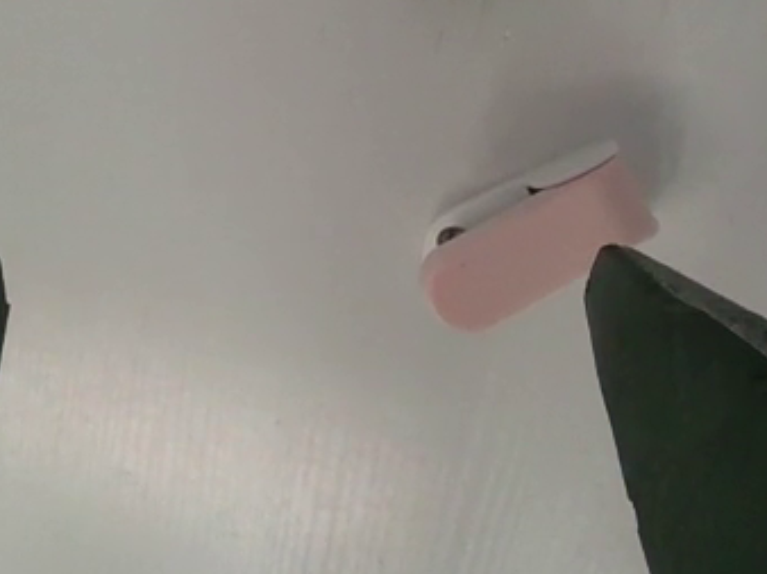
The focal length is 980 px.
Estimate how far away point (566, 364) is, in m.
0.29
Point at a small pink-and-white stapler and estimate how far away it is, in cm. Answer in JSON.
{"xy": [513, 243], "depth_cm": 25.2}
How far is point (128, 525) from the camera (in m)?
0.35
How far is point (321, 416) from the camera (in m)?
0.32
